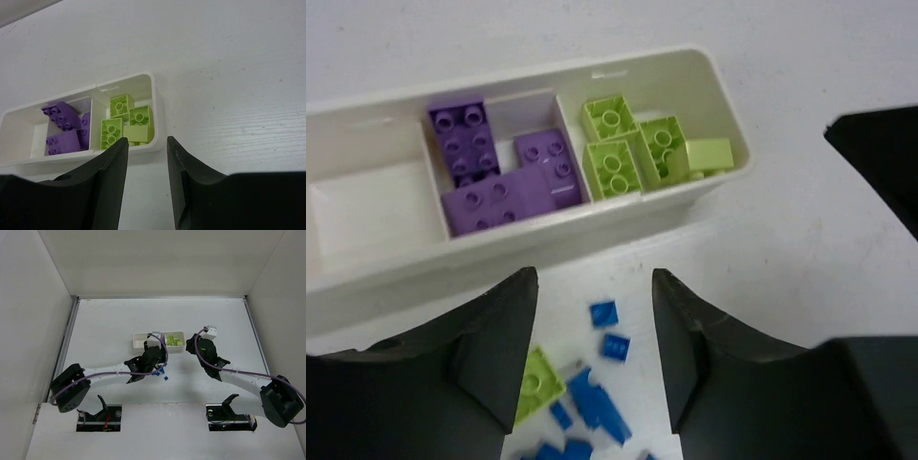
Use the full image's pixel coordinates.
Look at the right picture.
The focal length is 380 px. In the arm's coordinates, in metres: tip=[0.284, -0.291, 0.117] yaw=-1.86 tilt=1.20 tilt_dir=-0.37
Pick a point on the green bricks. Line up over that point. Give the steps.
Green bricks: pixel (612, 163)
Where the gripper would land: (575, 307)
Error right in the image ≈ 0.021 m
Error up in the image ≈ 0.096 m
Image right, in the arm's axes = (cos(yaw), sin(yaw)) = (cos(-1.86), sin(-1.86)) = (-0.285, -0.958)
Image up, in the arm's axes = (-sin(yaw), cos(yaw)) = (0.958, -0.285)
Move = error right × image right + error up × image up = 0.021 × (-0.285, -0.958) + 0.096 × (0.958, -0.285) = (0.086, -0.047) m
Goal = tip + move = (0.284, -0.291) + (0.086, -0.047) = (0.370, -0.338) m
Length of the move = √(0.086² + (-0.047)²) = 0.098 m
Lined up before moving (within 0.02 m)? 0.098 ≥ 0.02, so no
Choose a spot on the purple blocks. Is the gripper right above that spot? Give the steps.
Purple blocks: pixel (487, 196)
Where the gripper would land: (575, 307)
Error right in the image ≈ -0.054 m
Error up in the image ≈ 0.054 m
Image right, in the arm's axes = (cos(yaw), sin(yaw)) = (cos(-1.86), sin(-1.86)) = (-0.285, -0.958)
Image up, in the arm's axes = (-sin(yaw), cos(yaw)) = (0.958, -0.285)
Move = error right × image right + error up × image up = -0.054 × (-0.285, -0.958) + 0.054 × (0.958, -0.285) = (0.067, 0.036) m
Goal = tip + move = (0.284, -0.291) + (0.067, 0.036) = (0.351, -0.255) m
Length of the move = √(0.067² + 0.036²) = 0.076 m
Lined up (within 0.02 m)? 0.076 ≥ 0.02, so no
